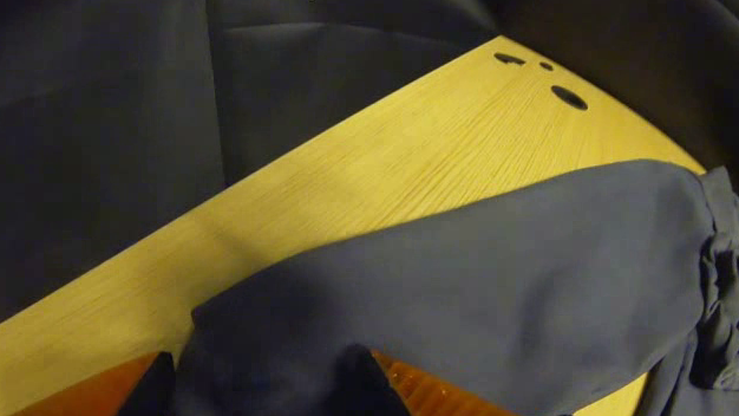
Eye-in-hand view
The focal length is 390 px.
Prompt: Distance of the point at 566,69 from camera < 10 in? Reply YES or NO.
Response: NO

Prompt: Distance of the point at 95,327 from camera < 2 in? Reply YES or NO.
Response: NO

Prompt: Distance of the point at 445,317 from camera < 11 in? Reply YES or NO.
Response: YES

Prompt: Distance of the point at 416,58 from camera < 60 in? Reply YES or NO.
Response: YES

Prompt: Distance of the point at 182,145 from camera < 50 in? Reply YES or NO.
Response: YES

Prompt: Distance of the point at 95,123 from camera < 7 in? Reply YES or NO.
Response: NO

